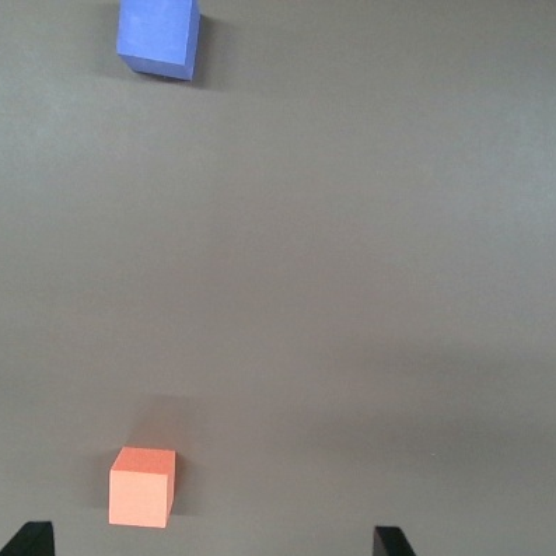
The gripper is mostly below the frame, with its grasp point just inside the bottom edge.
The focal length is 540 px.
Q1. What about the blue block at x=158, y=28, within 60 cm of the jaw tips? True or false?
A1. True

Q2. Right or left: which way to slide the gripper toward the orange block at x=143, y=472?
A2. left

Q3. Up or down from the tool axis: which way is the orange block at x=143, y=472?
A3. down

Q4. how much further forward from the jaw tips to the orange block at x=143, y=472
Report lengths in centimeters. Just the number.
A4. 39.0

